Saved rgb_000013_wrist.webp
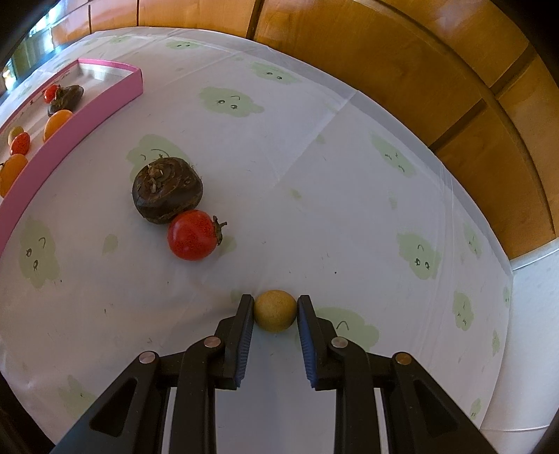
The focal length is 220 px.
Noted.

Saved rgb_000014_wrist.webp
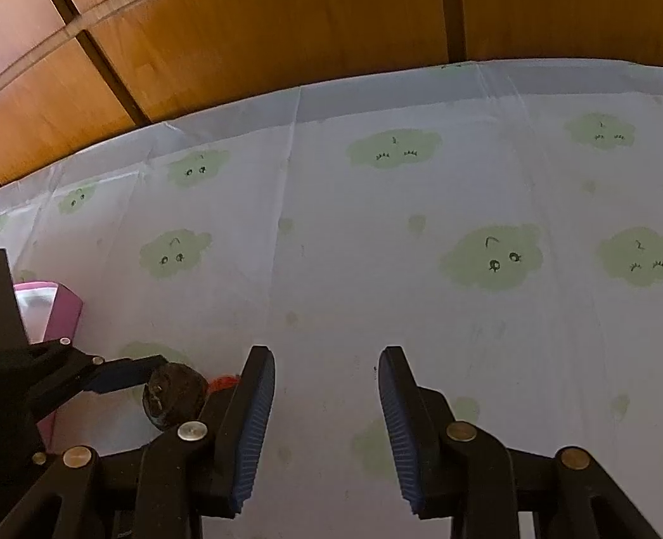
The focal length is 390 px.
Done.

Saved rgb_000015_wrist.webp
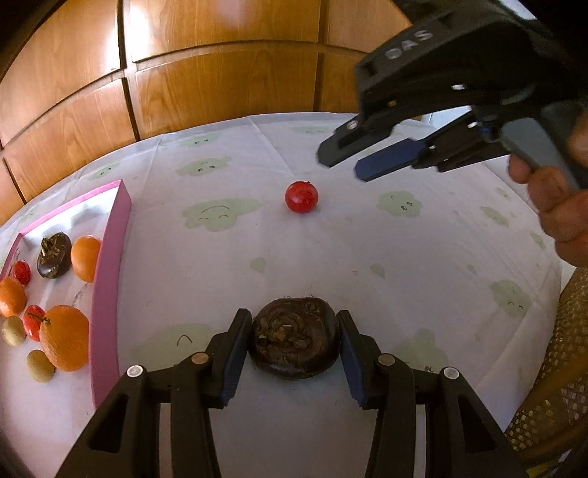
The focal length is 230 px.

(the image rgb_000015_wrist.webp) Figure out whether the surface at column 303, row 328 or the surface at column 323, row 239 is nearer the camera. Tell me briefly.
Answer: The surface at column 303, row 328, it seems.
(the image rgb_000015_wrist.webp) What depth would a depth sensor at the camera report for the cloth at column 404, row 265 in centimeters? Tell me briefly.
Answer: Looks like 15.7 centimetres.
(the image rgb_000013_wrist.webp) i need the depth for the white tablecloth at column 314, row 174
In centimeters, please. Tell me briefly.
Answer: Looks like 17.1 centimetres.
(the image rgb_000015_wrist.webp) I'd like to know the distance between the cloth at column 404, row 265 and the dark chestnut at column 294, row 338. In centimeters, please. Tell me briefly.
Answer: Straight line: 10.9 centimetres.
